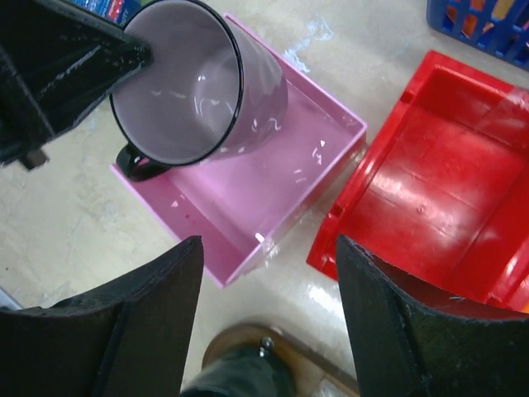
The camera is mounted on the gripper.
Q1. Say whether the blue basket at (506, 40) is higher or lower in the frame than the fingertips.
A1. In the frame, the blue basket at (506, 40) appears higher than the fingertips.

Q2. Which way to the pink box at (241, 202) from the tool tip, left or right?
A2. From what I can see, left.

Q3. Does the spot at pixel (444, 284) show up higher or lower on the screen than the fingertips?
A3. In the image, the spot at pixel (444, 284) appears lower than the fingertips.

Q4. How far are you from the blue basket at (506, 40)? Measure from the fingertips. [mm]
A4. Looks like 239 mm.

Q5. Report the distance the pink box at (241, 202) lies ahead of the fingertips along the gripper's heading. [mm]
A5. Estimated 130 mm.

